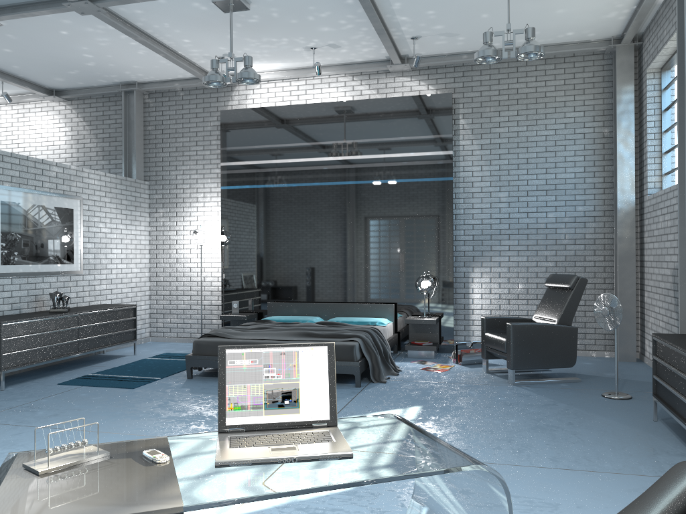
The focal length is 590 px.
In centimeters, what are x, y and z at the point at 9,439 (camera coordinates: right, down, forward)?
(-239, 131, 426)

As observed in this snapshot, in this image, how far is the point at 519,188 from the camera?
7882 millimetres

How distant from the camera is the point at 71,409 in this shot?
5110mm

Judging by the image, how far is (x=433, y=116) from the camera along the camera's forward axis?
8.03 meters

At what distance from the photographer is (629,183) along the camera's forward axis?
23.8 feet

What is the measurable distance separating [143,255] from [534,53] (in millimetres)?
6339

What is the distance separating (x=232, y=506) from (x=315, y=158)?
19.7 ft

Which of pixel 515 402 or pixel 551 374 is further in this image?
pixel 551 374

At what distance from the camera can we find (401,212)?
26.7 ft

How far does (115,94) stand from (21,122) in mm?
1846

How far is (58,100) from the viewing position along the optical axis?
958cm

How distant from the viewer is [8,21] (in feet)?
22.1

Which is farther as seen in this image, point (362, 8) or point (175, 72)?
point (175, 72)

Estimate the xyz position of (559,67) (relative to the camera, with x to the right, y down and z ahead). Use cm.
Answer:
(282, -248, 776)

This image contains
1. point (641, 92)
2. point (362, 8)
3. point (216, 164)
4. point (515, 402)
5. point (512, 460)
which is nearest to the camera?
point (512, 460)

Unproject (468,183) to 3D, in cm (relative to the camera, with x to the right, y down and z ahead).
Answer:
(170, -99, 805)

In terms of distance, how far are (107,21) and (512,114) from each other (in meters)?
5.07

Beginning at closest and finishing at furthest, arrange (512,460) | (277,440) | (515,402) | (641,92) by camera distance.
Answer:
(277,440) → (512,460) → (515,402) → (641,92)

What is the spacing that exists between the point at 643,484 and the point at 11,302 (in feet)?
21.0

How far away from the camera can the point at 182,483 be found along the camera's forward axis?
1.50 metres

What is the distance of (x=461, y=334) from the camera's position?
807 cm

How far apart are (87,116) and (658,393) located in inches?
351

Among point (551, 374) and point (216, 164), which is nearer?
point (551, 374)
